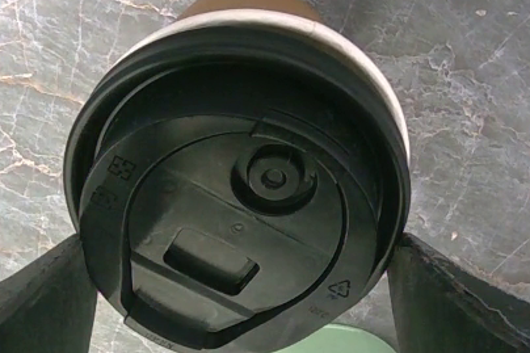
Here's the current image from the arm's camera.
What's the camera depth reading for the round black sip lid seen at column 235, row 159, in centimeters? A rough figure will do. It's about 12cm away.
Quick check: width of the round black sip lid seen at column 235, row 159, in centimeters? A rough figure will do. Somewhere near 8cm.
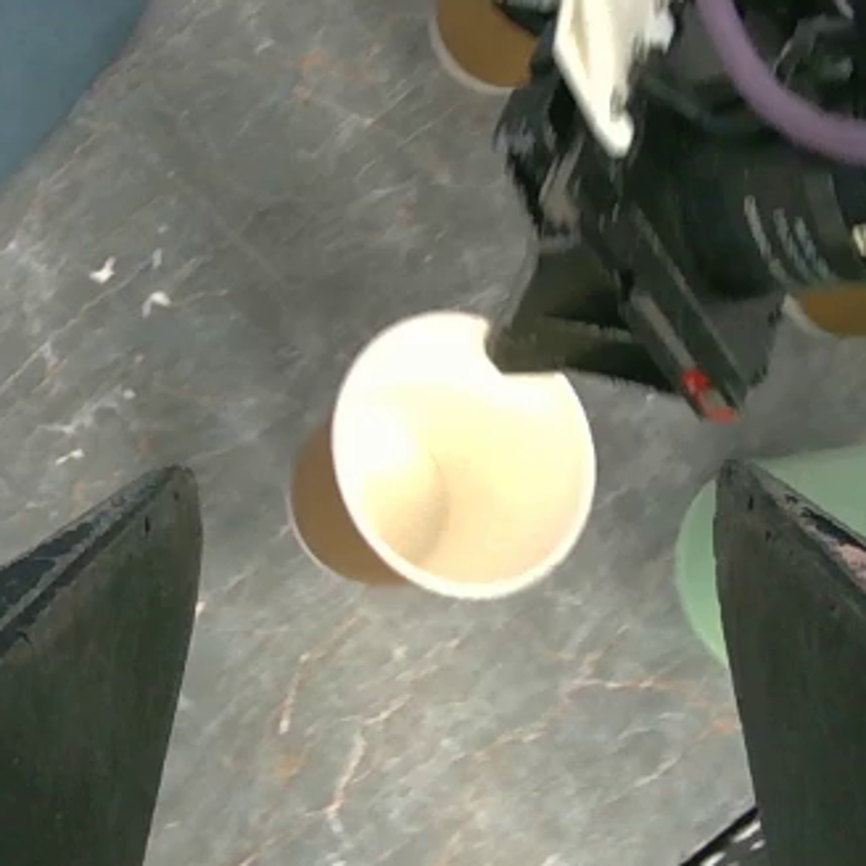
What's the camera depth reading for the cup seen at column 444, row 473, in centimeters? A rough figure will do. It's about 37cm away.
Quick check: width of the cup seen at column 444, row 473, in centimeters? A rough figure will do. Somewhere near 8cm.
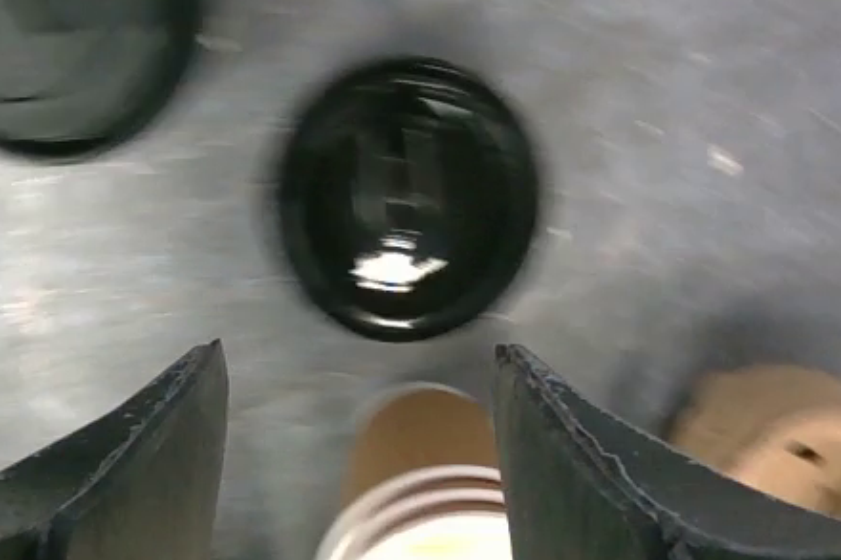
What's the camera depth reading for the brown cup carrier seen at column 796, row 432, in centimeters? A rough figure will do. It's about 28cm away.
